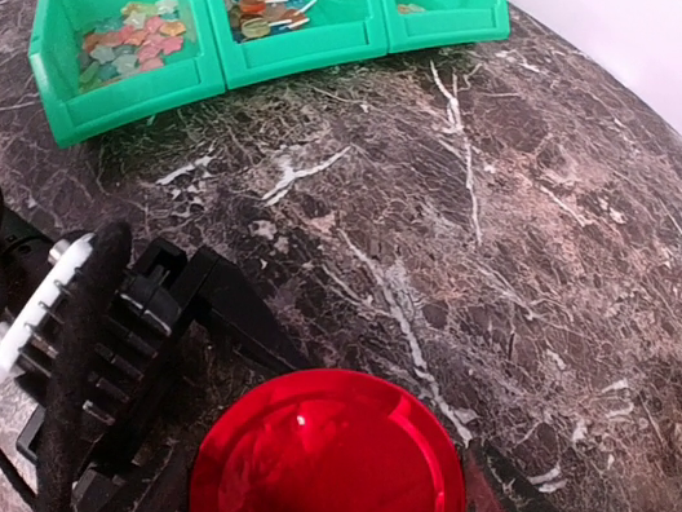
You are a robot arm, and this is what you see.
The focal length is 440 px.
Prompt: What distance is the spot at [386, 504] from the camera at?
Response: about 8.5 cm

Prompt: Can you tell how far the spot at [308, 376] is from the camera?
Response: about 9.4 cm

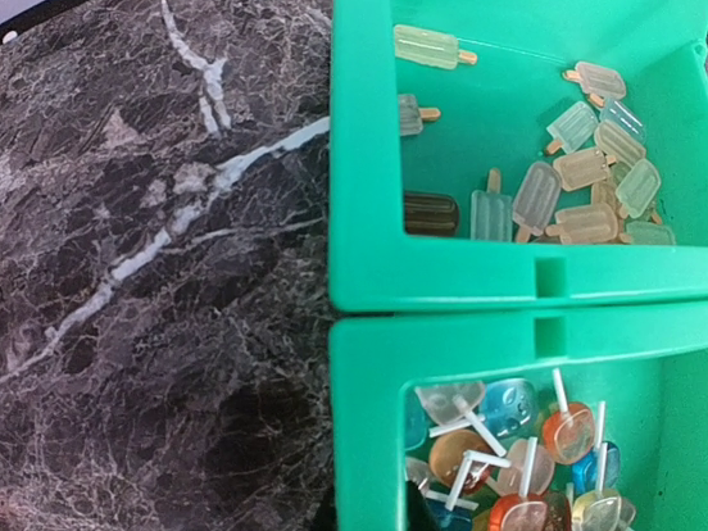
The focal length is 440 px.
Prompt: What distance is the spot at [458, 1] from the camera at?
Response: about 13.6 cm

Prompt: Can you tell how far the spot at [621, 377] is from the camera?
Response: about 15.0 cm

